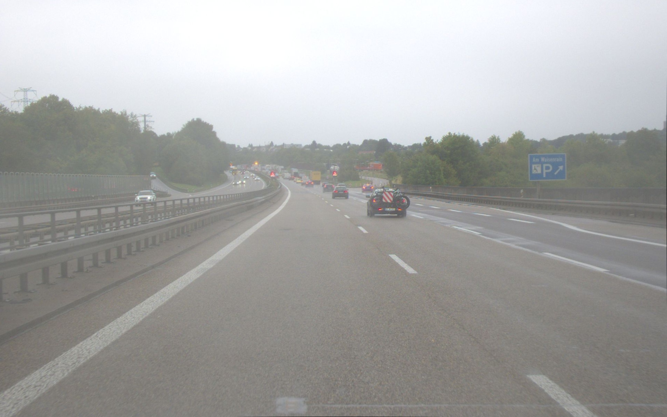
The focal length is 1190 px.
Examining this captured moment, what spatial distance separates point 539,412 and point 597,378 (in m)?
1.69

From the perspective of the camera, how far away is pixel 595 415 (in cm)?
812

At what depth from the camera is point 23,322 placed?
42.9 ft

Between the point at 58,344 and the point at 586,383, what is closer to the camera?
the point at 586,383

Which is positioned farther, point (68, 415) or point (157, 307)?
point (157, 307)

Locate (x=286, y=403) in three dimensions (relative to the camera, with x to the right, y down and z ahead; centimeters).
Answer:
(-32, 142, 855)

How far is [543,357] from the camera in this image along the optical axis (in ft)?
36.4

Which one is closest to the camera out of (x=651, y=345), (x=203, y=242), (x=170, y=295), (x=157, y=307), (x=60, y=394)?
(x=60, y=394)

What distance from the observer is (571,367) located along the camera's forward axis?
33.9 feet

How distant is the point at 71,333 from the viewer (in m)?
12.7

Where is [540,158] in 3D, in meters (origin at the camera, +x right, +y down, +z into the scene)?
(13.59, -2.93, 77.49)

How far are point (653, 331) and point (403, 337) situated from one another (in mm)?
2941

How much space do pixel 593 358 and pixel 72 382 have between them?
15.5ft

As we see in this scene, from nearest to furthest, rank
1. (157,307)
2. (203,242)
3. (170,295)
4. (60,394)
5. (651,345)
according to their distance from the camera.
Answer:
(60,394), (651,345), (157,307), (170,295), (203,242)

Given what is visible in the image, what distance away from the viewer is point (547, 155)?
7774 centimetres

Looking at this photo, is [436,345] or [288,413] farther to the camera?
[436,345]

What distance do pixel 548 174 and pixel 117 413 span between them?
234ft

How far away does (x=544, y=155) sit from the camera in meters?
77.7

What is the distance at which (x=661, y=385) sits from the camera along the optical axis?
9.41 meters

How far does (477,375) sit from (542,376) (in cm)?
55

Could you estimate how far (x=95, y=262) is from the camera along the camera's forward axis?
66.6 feet

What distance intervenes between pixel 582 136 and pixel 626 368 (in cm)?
6891

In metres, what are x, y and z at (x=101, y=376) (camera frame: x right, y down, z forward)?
(-1.88, 1.40, 9.75)
